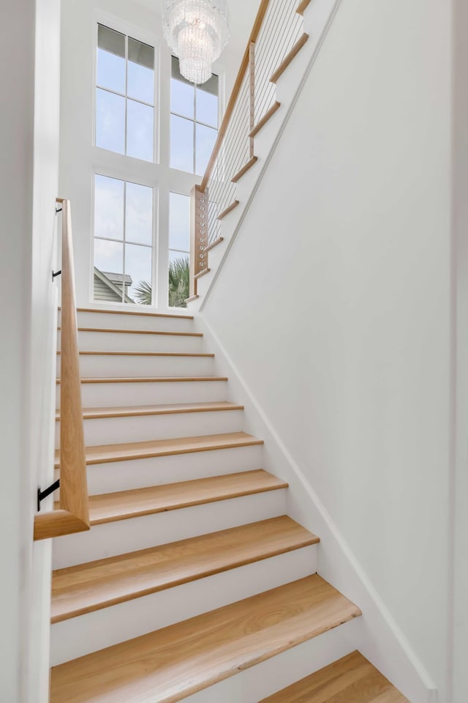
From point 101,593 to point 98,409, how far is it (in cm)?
100

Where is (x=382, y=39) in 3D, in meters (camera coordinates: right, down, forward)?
(0.54, -1.13, 1.34)

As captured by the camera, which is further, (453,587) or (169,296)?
(169,296)

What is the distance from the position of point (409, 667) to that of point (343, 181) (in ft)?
5.80

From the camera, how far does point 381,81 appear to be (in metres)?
1.35

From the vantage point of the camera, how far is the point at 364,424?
1.42 meters

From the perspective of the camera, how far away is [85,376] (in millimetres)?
2326

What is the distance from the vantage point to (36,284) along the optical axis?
0.69 meters

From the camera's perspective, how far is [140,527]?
1.51 metres

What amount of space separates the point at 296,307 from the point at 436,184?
0.81 metres

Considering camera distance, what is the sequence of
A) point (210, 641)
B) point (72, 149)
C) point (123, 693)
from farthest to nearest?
point (72, 149)
point (210, 641)
point (123, 693)

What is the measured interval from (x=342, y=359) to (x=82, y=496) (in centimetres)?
115

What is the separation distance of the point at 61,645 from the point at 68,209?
1728 millimetres

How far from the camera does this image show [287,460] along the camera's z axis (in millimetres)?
1870

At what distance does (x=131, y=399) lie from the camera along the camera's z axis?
219cm

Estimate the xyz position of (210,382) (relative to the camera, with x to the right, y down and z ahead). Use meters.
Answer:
(-0.16, 0.21, 2.46)

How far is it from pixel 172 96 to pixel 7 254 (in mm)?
4678

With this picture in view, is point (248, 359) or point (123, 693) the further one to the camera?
point (248, 359)

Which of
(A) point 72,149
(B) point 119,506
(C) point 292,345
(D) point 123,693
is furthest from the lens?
(A) point 72,149

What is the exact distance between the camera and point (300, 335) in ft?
5.88

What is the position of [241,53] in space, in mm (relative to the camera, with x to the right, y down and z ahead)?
(94, -3651, 4531)

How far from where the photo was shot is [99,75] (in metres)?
3.84

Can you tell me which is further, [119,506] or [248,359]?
[248,359]
